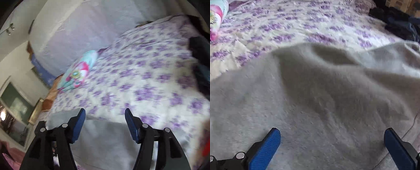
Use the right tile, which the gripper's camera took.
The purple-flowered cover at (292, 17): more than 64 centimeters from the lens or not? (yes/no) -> no
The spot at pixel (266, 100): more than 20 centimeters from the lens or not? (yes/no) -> no
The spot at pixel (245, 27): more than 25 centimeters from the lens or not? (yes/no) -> yes
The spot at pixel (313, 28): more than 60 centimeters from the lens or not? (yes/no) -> no
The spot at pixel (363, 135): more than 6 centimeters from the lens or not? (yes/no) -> yes
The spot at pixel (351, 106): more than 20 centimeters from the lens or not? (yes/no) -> no
